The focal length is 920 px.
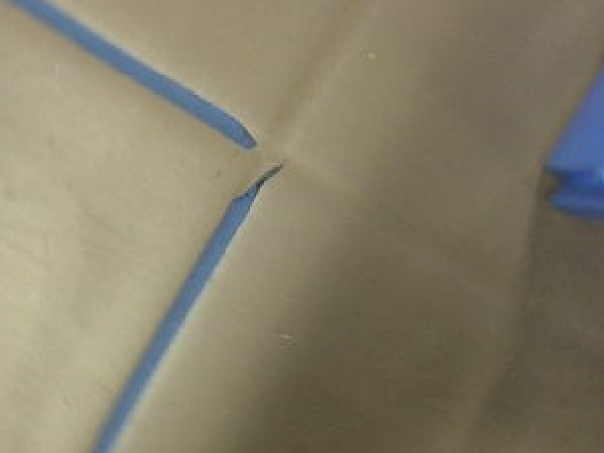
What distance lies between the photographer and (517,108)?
45.4 centimetres

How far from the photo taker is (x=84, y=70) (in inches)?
17.97

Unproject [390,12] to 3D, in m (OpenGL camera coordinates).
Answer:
(0.042, 0.103, -0.454)

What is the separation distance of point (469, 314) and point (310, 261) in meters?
0.083

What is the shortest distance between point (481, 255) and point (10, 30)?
257mm

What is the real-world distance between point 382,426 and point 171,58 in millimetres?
211

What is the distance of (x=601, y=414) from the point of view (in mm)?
459

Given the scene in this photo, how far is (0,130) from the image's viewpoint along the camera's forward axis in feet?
1.502

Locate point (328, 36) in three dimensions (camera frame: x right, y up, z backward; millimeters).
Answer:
(13, 92, -454)

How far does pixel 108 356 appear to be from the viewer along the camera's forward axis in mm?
461

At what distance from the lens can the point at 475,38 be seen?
454 millimetres

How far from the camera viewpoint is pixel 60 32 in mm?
456

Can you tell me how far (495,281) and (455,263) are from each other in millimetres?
22

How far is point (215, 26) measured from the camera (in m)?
0.455

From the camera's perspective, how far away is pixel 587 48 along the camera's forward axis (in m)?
0.453

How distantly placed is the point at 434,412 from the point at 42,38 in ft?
0.882

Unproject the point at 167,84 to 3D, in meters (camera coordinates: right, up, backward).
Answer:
(-0.066, 0.070, -0.456)

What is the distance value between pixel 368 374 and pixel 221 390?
75mm
